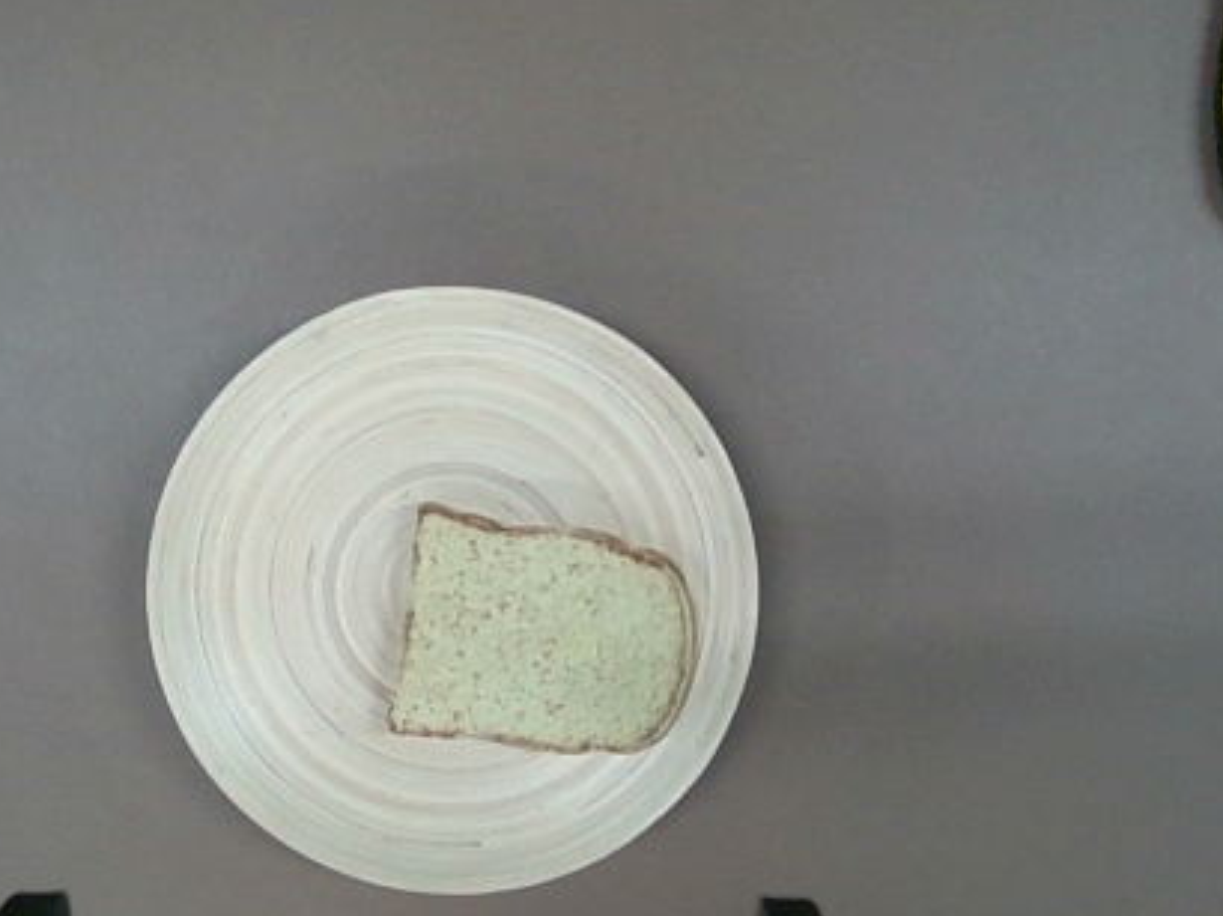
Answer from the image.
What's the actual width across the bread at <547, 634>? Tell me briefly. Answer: Looks like 14.4 centimeters.
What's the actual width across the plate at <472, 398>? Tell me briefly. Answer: Looks like 30.2 centimeters.
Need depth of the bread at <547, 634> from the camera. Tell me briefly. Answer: About 58.1 centimeters from the camera.
